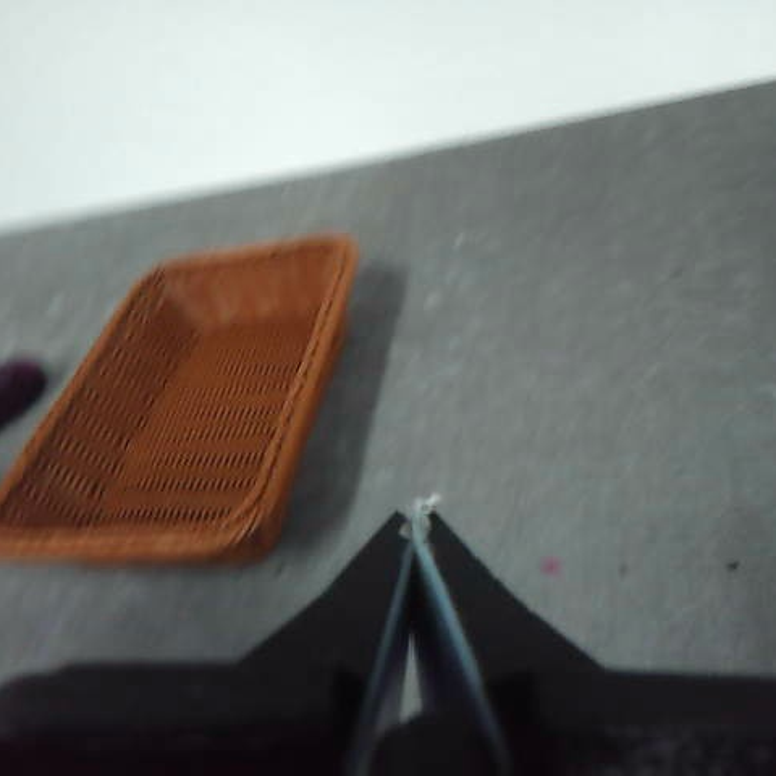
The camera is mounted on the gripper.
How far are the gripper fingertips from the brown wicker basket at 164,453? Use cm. Approx. 43.0 cm.
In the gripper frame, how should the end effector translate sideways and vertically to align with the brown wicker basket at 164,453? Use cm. Left 18.4 cm and down 16.1 cm.
